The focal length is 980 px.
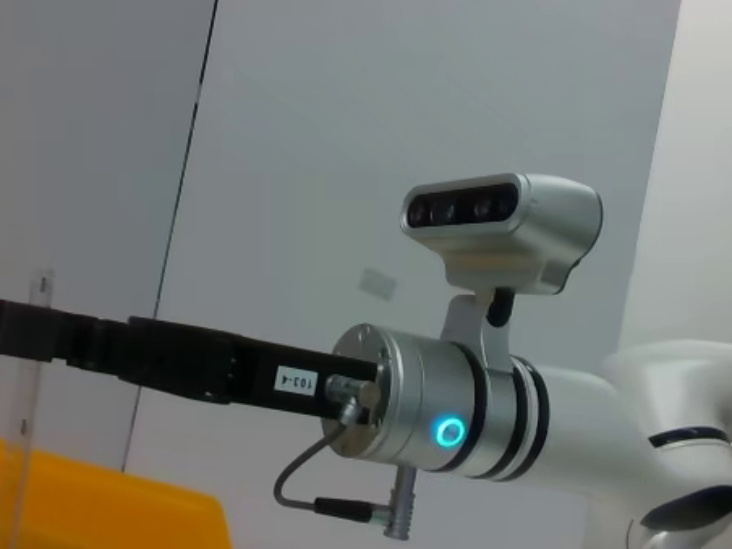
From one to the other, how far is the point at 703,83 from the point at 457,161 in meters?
1.60

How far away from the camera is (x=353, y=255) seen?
84.3 cm

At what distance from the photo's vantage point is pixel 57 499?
1.850 feet

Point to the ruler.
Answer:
[18,470]

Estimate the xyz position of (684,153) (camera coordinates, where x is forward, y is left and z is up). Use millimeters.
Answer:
(2253, -708, 272)

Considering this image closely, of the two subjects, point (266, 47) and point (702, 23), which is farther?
point (702, 23)

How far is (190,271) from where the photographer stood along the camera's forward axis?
869mm

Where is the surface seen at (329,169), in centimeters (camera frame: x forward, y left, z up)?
(85.1, 3.1, 9.1)

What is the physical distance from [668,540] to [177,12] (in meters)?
1.43

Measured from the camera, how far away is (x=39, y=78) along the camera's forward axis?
65.2 cm

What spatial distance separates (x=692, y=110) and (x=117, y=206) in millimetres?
1767

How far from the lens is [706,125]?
224.5cm

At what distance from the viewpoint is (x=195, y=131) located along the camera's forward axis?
87.6 centimetres

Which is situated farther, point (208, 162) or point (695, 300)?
point (695, 300)

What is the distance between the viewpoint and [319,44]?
33.86 inches

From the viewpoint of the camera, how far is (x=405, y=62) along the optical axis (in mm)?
845

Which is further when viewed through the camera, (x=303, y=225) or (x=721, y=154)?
(x=721, y=154)

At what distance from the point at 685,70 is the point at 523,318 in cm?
163.2
